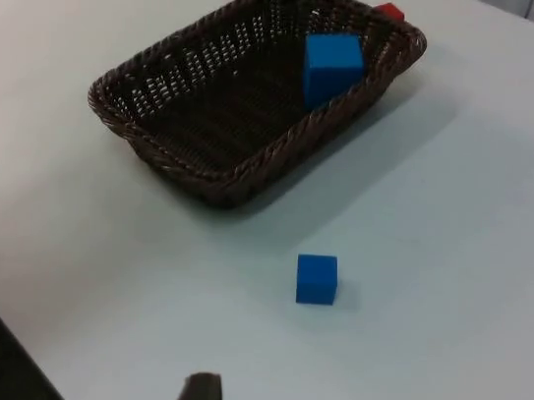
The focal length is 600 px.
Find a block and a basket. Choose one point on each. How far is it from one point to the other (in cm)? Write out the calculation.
Block: at (317, 270), depth ~ 44.5 cm
Basket: at (206, 103), depth ~ 62.0 cm
Offset across the image ~ 18.9 cm
Depth offset = 62.0 - 44.5 = 17.5 cm
Distance = sqrt(offset across the image**2 + depth offset**2) = sqrt(18.9**2 + 17.5**2) = 25.8 cm
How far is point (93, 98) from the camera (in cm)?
54.7
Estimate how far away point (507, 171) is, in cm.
54.7
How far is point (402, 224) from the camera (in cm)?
51.2
